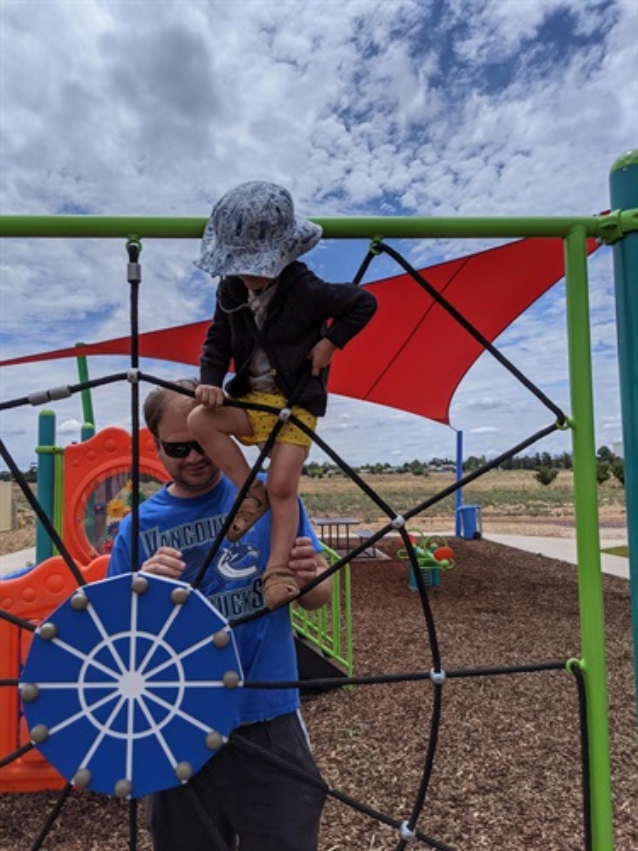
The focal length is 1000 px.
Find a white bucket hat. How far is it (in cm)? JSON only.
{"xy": [256, 232], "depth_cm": 208.2}
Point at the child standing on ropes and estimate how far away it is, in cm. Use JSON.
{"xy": [267, 354], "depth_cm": 216.2}
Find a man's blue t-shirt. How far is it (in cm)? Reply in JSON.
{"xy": [225, 582], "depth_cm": 233.2}
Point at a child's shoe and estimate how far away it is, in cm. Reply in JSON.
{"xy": [249, 511], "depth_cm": 223.4}
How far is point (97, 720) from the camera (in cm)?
201.3
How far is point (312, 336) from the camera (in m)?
2.153
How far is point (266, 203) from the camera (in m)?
2.082
